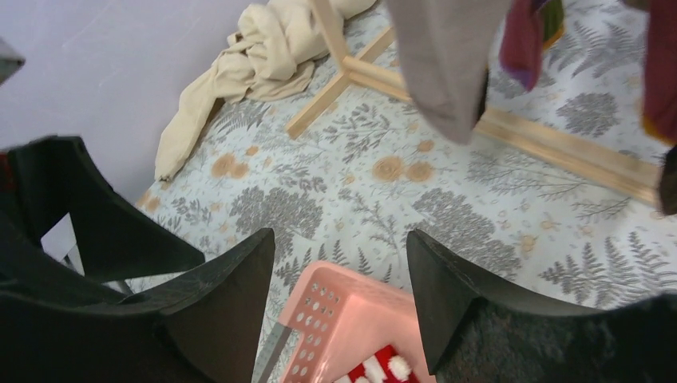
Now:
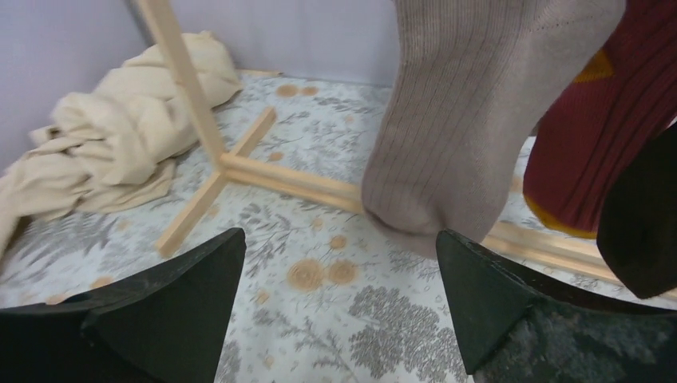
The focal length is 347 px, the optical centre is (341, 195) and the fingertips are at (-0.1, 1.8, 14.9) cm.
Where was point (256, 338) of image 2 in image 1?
[336, 208]
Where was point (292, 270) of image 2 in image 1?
[378, 162]
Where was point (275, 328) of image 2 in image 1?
[352, 204]
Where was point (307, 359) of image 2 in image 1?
[367, 232]
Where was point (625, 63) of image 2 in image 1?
out of view
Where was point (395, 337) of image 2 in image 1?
[445, 235]
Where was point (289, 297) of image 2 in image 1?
[369, 183]
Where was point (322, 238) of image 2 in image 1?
[413, 140]
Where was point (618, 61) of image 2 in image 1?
out of view
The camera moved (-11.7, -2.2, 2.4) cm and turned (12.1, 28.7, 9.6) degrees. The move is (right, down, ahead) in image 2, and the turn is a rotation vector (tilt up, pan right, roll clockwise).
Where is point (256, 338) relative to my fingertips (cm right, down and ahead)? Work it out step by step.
Match in image 1: (336, 208)
Lens distortion: small
Without the rotation = (336, 208) rotated by (-12.1, -28.7, -9.6) degrees = (151, 310)
Parallax in x = 151 - 256 = -105 px
Pixels from centre = 151 - 341 = -190 px
Depth = (focal length * move right - pixels from centre * move ahead) / parallax = (347 * (-11.7) - (-190) * 2.4) / (-105) = (-4059.9 - (-456)) / (-105) = -3603.9 / (-105) = 34.3 cm
Right of the camera ~ -8.5 cm
Down from the camera ~ 14.3 cm
From the fingertips = (right, down, depth) - fingertips = (-8.5, 14.3, 34.3) - (-0.1, 1.8, 14.9) = (-8.4, 12.5, 19.4) cm
Between the fingers? no
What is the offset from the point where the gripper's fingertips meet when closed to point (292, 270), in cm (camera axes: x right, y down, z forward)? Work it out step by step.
Match in image 1: (378, 162)
Lens distortion: small
Without the rotation = (378, 162) rotated by (-12.1, -28.7, -9.6) degrees = (196, 247)
Parallax in x = 196 - 292 = -96 px
Pixels from centre = 196 - 341 = -145 px
Depth = (focal length * move right - pixels from centre * move ahead) / parallax = (347 * (-11.7) - (-145) * 2.4) / (-96) = (-4059.9 - (-348)) / (-96) = -3711.9 / (-96) = 38.7 cm
Right of the camera = (x - centre x) * depth / focal length = (292 - 341) * 38.7 / 347 = -5.5 cm
Down from the camera = (y - centre y) * depth / focal length = (270 - 195) * 38.7 / 347 = 8.4 cm
From the fingertips = (right, down, depth) - fingertips = (-5.5, 8.4, 38.7) - (-0.1, 1.8, 14.9) = (-5.4, 6.6, 23.8) cm
Between the fingers? no
